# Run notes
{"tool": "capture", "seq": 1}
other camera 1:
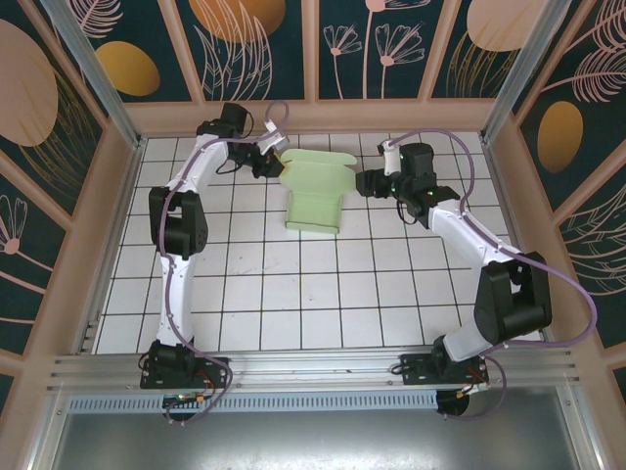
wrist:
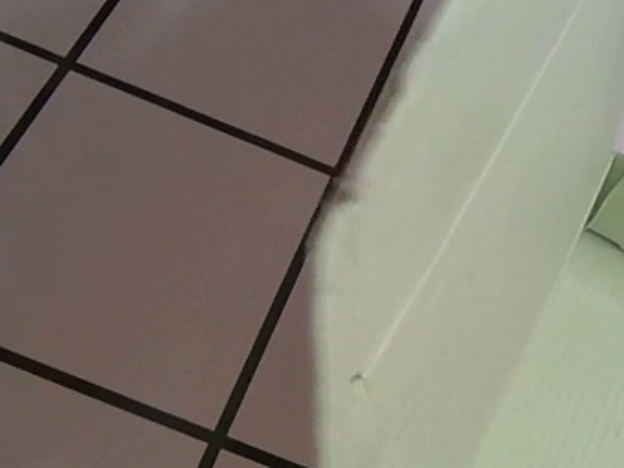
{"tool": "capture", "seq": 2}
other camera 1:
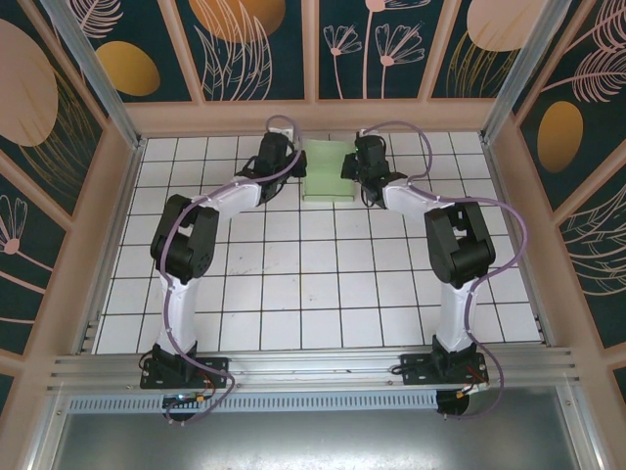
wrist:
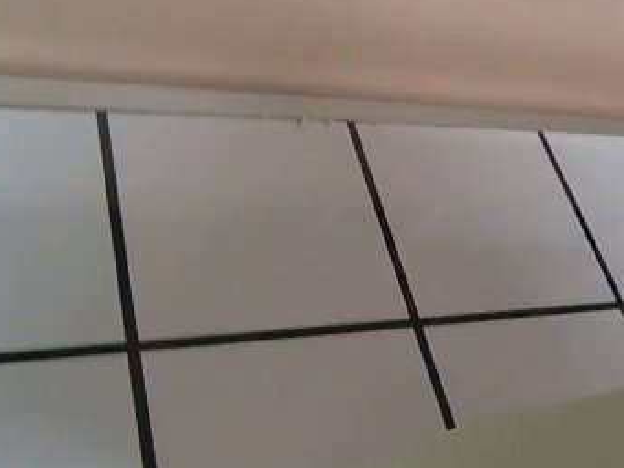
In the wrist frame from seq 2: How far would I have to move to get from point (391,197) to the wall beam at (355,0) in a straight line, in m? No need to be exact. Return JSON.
{"result_m": 0.08}

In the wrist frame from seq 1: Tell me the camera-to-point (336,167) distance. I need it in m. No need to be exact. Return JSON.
{"result_m": 0.26}

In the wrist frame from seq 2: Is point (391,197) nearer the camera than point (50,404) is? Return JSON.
{"result": false}

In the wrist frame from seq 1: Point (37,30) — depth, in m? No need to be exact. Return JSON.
{"result_m": 0.27}

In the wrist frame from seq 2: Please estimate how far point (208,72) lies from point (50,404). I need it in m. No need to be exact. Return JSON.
{"result_m": 0.15}

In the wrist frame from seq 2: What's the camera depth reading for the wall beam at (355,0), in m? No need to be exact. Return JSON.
{"result_m": 0.31}

